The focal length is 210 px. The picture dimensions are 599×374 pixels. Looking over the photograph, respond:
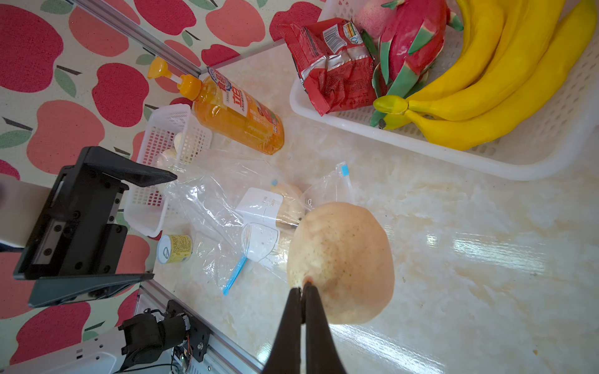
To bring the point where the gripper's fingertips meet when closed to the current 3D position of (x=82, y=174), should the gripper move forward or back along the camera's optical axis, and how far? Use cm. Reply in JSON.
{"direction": "forward", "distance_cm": 10.3}

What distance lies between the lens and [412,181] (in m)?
0.34

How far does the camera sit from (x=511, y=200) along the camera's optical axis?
0.894ft

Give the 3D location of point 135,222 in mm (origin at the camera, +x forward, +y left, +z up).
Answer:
(625, 495, -117)

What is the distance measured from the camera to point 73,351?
0.39 metres

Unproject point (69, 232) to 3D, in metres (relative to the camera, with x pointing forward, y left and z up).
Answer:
(0.192, 0.213, -0.045)

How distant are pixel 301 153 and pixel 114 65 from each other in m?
0.66

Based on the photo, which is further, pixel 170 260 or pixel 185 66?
pixel 185 66

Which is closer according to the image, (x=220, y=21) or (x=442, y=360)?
(x=442, y=360)

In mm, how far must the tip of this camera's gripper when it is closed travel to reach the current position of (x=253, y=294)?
426

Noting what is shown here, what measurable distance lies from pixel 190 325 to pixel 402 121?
0.66m

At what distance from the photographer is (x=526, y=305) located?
24.8 cm

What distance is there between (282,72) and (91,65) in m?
0.56

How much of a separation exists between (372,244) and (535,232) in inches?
11.23

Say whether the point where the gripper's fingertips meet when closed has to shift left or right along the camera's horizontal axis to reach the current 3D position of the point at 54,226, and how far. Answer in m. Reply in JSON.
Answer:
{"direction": "left", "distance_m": 0.214}

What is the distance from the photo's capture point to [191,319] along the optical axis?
21.52 inches

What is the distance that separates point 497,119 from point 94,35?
0.95 metres

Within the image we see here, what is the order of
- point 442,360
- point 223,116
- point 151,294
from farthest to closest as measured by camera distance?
point 151,294, point 223,116, point 442,360

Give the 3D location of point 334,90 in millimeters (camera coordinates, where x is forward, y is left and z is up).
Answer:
(331, -52, 132)

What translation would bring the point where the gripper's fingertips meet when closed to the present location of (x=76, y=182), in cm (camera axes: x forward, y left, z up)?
(9.8, 20.9, 4.9)

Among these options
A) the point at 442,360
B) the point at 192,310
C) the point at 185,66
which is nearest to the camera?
the point at 442,360

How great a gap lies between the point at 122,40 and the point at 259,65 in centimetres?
44.9

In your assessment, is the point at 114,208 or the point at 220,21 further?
the point at 220,21

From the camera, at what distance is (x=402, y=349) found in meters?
0.30

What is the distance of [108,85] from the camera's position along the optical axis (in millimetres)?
631

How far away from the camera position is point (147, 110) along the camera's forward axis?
719 millimetres

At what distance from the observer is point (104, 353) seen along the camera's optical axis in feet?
1.30
